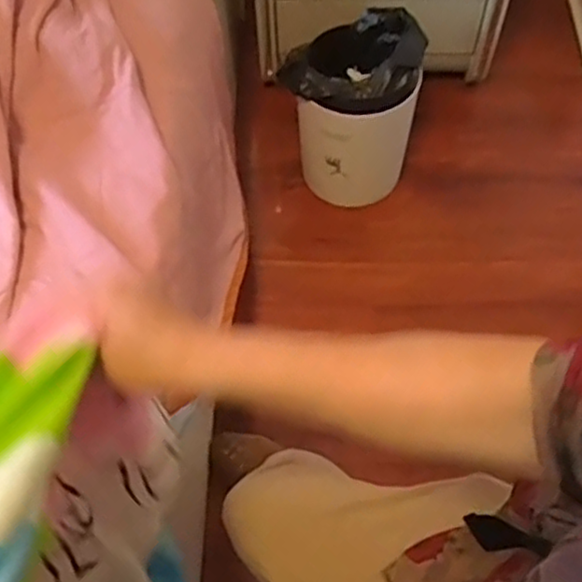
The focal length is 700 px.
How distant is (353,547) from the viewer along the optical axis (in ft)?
2.007

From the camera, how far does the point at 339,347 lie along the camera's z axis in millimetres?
405

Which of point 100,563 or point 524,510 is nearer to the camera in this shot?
point 524,510

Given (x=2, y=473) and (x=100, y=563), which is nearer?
(x=2, y=473)

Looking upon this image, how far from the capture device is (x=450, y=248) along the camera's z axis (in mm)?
1347

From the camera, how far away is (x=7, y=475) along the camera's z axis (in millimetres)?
309

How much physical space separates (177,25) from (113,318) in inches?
30.11

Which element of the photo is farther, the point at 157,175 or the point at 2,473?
the point at 157,175

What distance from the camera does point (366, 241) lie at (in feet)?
4.495

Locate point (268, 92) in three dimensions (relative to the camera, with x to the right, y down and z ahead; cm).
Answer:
(-4.8, -42.9, 153.8)

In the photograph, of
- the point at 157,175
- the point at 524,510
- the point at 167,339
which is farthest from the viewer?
the point at 157,175

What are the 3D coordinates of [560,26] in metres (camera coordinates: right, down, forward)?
(0.714, -0.698, 1.858)

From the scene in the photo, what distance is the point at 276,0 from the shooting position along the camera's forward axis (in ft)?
4.584

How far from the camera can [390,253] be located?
1.364m

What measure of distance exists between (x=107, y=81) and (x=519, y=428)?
2.455 feet

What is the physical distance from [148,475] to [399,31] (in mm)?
991

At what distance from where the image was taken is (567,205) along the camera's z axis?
5.025 feet

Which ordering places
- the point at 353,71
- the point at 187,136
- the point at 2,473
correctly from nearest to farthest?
the point at 2,473, the point at 187,136, the point at 353,71

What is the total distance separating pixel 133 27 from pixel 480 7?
82.2 cm

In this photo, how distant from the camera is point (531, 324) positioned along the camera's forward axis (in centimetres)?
133.2

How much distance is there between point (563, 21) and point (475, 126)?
559mm

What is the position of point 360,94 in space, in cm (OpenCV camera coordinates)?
(12.2, -34.5, 124.4)

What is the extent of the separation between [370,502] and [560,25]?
65.54 inches
